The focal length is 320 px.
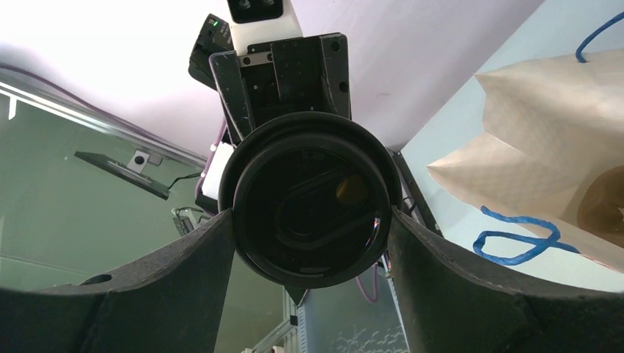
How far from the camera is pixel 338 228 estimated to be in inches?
6.02

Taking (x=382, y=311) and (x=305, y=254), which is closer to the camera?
(x=305, y=254)

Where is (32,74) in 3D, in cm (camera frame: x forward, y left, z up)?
(67.4, 60.7, 21.9)

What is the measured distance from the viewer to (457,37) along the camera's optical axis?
0.74 metres

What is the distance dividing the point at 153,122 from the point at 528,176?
778 mm

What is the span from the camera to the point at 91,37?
2.094 feet

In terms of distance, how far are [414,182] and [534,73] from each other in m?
0.47

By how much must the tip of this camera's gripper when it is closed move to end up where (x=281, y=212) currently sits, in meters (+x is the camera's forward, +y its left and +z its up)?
(0.003, 0.014, -0.001)

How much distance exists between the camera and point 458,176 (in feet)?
1.14

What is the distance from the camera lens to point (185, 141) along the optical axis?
2.698ft

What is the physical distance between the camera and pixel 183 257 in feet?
0.28

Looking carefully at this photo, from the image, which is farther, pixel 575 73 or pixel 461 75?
pixel 461 75

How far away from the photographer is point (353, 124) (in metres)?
0.14

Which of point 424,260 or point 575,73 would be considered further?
point 575,73

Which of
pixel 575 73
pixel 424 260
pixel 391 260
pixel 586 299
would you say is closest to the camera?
pixel 586 299

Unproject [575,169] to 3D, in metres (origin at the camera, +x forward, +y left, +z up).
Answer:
(0.395, -0.328, 0.009)

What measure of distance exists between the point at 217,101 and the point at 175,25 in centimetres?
18.0

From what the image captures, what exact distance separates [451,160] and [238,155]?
0.27 meters

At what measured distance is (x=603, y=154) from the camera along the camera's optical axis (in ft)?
1.25

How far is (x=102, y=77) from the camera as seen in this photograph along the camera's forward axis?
69.3 centimetres

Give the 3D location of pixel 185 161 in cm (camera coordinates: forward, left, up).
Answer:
(85.4, 35.0, 4.1)

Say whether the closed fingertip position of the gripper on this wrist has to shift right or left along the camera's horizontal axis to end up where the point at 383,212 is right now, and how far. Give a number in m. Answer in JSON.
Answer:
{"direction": "right", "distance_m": 0.033}

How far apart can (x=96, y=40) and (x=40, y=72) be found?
15.4 centimetres

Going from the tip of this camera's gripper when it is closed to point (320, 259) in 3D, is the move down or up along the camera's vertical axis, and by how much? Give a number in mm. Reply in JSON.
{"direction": "down", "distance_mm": 23}

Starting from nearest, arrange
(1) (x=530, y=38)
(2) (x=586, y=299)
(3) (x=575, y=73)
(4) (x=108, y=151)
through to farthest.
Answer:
(2) (x=586, y=299)
(3) (x=575, y=73)
(1) (x=530, y=38)
(4) (x=108, y=151)

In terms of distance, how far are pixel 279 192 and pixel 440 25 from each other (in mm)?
730

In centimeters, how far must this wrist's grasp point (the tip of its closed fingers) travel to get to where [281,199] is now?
1.6
